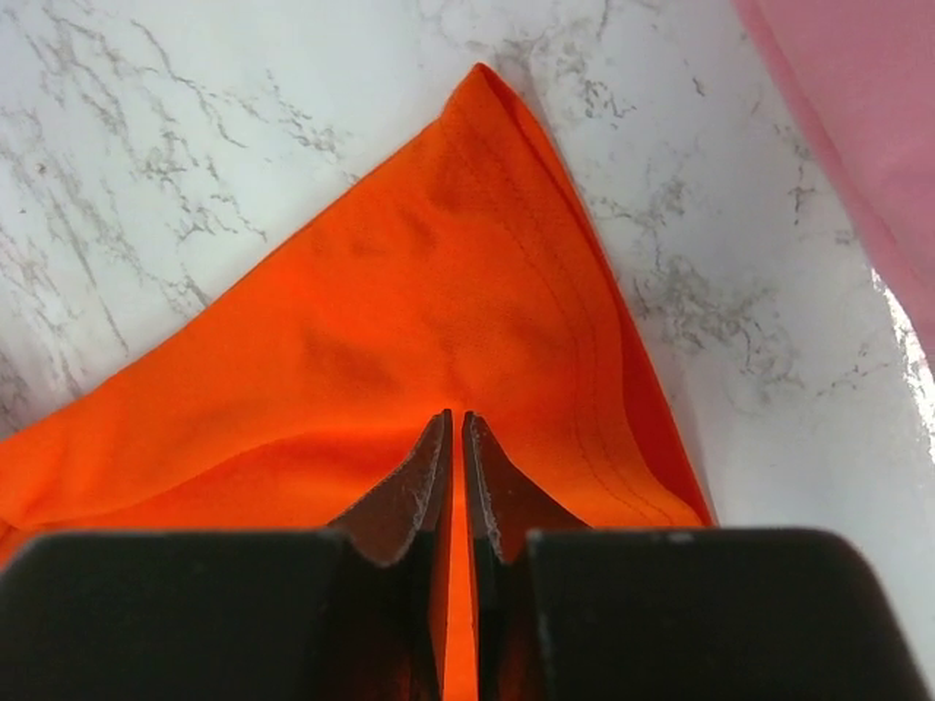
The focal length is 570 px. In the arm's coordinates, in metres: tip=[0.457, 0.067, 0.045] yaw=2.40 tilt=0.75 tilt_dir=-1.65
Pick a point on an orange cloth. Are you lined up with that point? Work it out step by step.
Orange cloth: pixel (453, 285)
Going straight down, the gripper lands at: (507, 395)
Offset right in the image ≈ -0.018 m
Offset up in the image ≈ 0.033 m
Image right, in the arm's axes = (cos(yaw), sin(yaw)) = (cos(2.40), sin(2.40)) = (-0.737, 0.675)
Image up, in the arm's axes = (-sin(yaw), cos(yaw)) = (-0.675, -0.737)
Move = offset right × image right + offset up × image up = -0.018 × (-0.737, 0.675) + 0.033 × (-0.675, -0.737) = (-0.009, -0.036) m
Target = tip + move = (0.457, 0.067) + (-0.009, -0.036) = (0.448, 0.031) m
Length of the move = √((-0.009)² + (-0.036)²) = 0.037 m
Lined up (within 0.02 m)? 0.037 ≥ 0.02, so no
